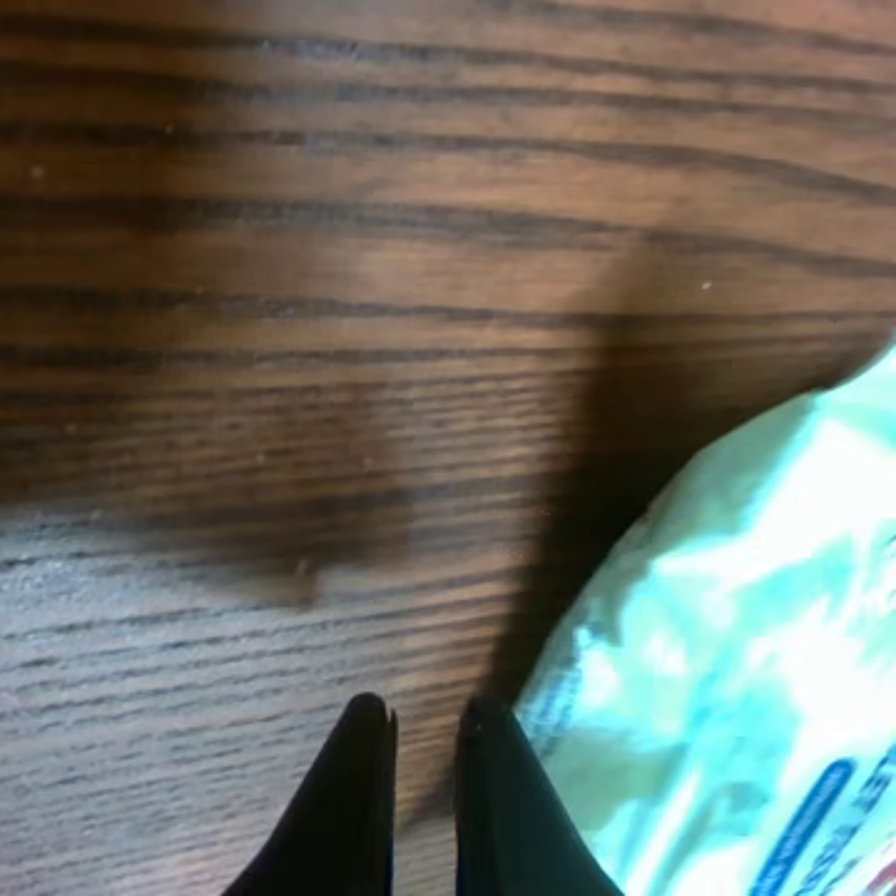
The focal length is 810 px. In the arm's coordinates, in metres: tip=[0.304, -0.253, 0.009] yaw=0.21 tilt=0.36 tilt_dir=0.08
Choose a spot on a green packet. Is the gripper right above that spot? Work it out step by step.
Green packet: pixel (780, 708)
Spot straight below the gripper: (360, 630)
Offset right in the image ≈ 0.049 m
Offset up in the image ≈ -0.004 m
Image right, in the arm's axes = (cos(yaw), sin(yaw)) = (cos(0.21), sin(0.21)) = (0.978, 0.208)
Image up, in the arm's axes = (-sin(yaw), cos(yaw)) = (-0.208, 0.978)
Move = offset right * image right + offset up * image up = 0.049 * (0.978, 0.208) + (-0.004) * (-0.208, 0.978) = (0.049, 0.006) m
New position = tip + move = (0.304, -0.253) + (0.049, 0.006) = (0.353, -0.247) m
Length of the move = sqrt(0.049^2 + 0.006^2) = 0.049 m
Lined up (within 0.02 m)? 0.049 >= 0.02, so no
